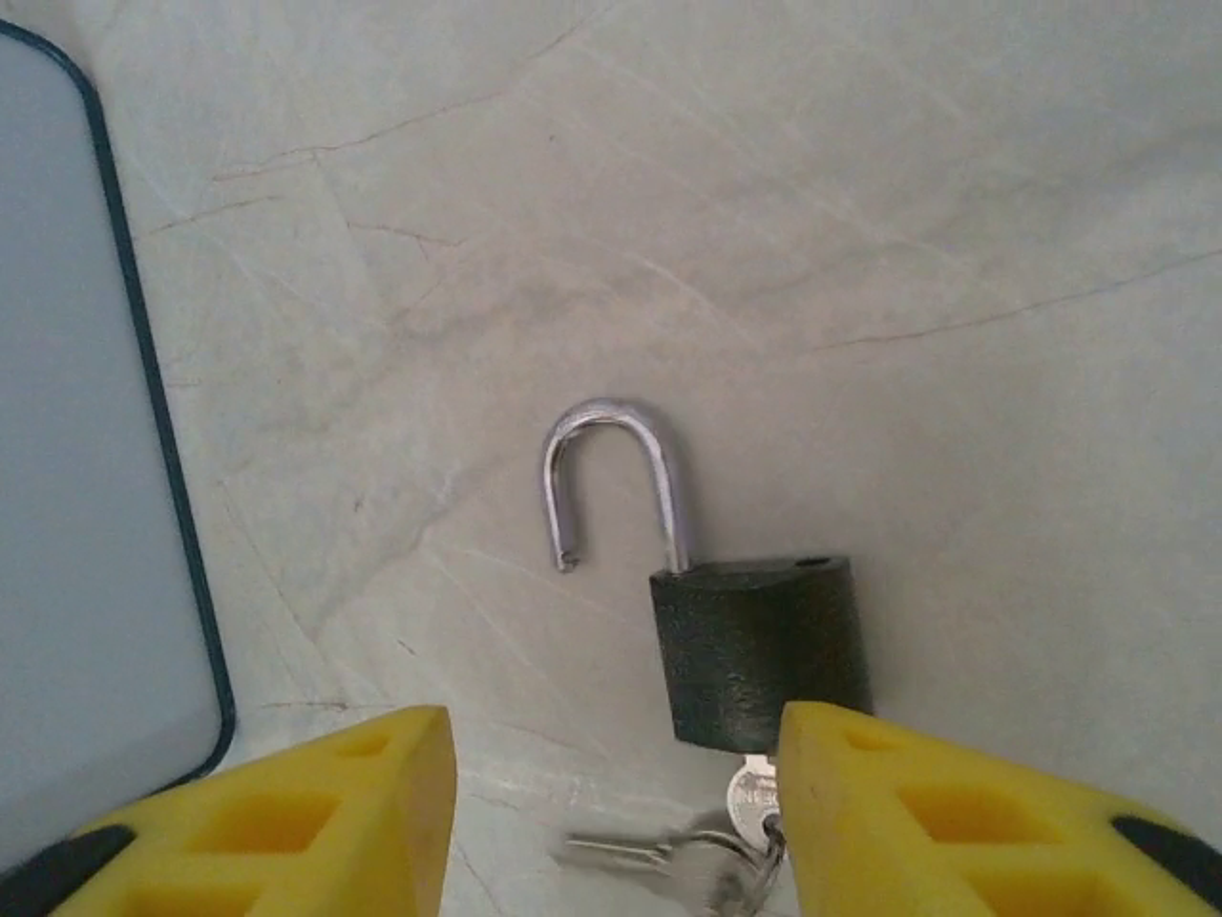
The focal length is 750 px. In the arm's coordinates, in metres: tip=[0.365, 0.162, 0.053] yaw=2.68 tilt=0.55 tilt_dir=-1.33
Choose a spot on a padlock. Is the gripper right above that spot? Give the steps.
Padlock: at (760, 648)
Going straight down, the gripper lands at: (680, 673)
Offset right in the image ≈ 0.013 m
Offset up in the image ≈ 0.006 m
Image right, in the arm's axes = (cos(yaw), sin(yaw)) = (cos(2.68), sin(2.68)) = (-0.895, 0.445)
Image up, in the arm's axes = (-sin(yaw), cos(yaw)) = (-0.445, -0.895)
Move = offset right * image right + offset up * image up = 0.013 * (-0.895, 0.445) + 0.006 * (-0.445, -0.895) = (-0.014, 0.000) m
New position = tip + move = (0.365, 0.162) + (-0.014, 0.000) = (0.351, 0.162) m
Distance to move = sqrt((-0.014)^2 + 0.000^2) = 0.014 m
Lined up (within 0.02 m)? 0.014 < 0.02, so yes
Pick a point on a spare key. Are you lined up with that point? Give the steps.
Spare key: at (632, 845)
Going straight down, the gripper lands at: (680, 673)
Offset right in the image ≈ -0.013 m
Offset up in the image ≈ -0.038 m
Image right, in the arm's axes = (cos(yaw), sin(yaw)) = (cos(2.68), sin(2.68)) = (-0.895, 0.445)
Image up, in the arm's axes = (-sin(yaw), cos(yaw)) = (-0.445, -0.895)
Move = offset right * image right + offset up * image up = -0.013 * (-0.895, 0.445) + (-0.038) * (-0.445, -0.895) = (0.029, 0.028) m
New position = tip + move = (0.365, 0.162) + (0.029, 0.028) = (0.394, 0.190) m
Distance to move = sqrt(0.029^2 + 0.028^2) = 0.040 m
Lined up (within 0.02 m)? 0.040 >= 0.02, so no
